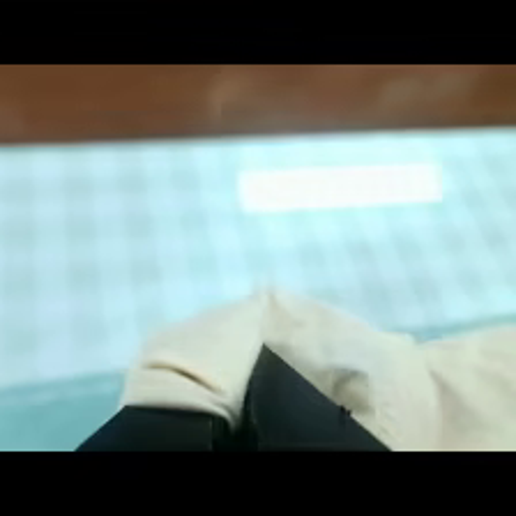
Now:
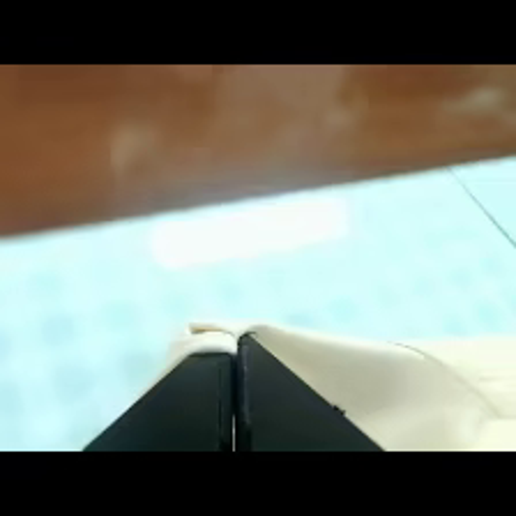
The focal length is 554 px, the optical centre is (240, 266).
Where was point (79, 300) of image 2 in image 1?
[175, 208]
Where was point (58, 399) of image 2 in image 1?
[146, 286]
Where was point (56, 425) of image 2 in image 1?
[141, 306]
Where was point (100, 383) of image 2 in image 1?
[182, 280]
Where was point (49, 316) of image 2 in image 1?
[148, 218]
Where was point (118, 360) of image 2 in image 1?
[201, 264]
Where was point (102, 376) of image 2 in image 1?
[185, 274]
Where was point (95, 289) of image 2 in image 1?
[190, 201]
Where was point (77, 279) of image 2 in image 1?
[175, 190]
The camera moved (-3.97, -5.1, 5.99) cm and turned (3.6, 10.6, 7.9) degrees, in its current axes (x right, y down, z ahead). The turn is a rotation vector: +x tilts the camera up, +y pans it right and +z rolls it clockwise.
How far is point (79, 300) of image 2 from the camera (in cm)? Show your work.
In image 1: (175, 208)
Lens distortion: small
Without the rotation = (175, 208) rotated by (-3.6, -10.6, -7.9) degrees = (63, 258)
Shift in y = 258 - 300 = -42 px
Pixels from centre = 258 - 266 = -8 px
Depth = (focal length · move down - pixels from centre · move ahead) / shift = (554 · (-5.1) - (-8) · 5.99) / (-42) = (-2825.4 - (-47.92)) / (-42) = -2777.48 / (-42) = 66.1 cm
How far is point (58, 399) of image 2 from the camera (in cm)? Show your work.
In image 1: (146, 286)
Lens distortion: small
Without the rotation = (146, 286) rotated by (-3.6, -10.6, -7.9) degrees = (42, 344)
Shift in y = 344 - 399 = -55 px
Pixels from centre = 344 - 266 = 78 px
Depth = (focal length · move down - pixels from centre · move ahead) / shift = (554 · (-5.1) - 78 · 5.99) / (-55) = (-2825.4 - 467.22) / (-55) = -3292.62 / (-55) = 59.9 cm
